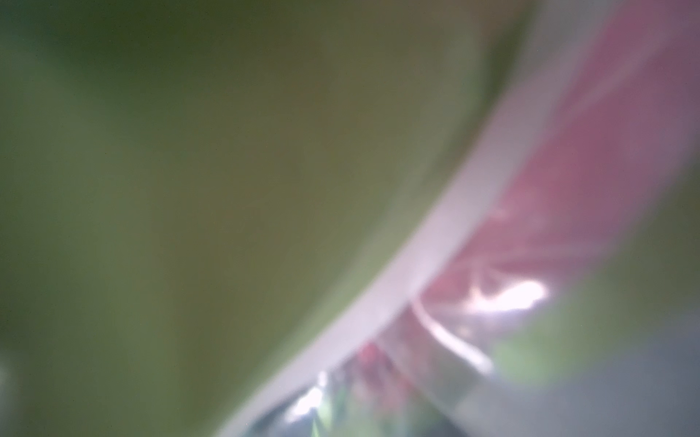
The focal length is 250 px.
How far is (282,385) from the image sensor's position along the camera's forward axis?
0.065 m

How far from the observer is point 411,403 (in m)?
0.068

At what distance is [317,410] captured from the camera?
0.064 metres

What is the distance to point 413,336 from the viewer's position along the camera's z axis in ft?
0.207

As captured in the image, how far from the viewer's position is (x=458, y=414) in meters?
0.067

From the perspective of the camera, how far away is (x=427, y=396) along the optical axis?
0.065 metres

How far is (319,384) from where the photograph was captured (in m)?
0.062

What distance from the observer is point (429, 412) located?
60mm

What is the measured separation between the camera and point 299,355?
0.203 feet

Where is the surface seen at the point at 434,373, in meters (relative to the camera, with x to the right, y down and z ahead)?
(0.022, 0.040, 0.065)
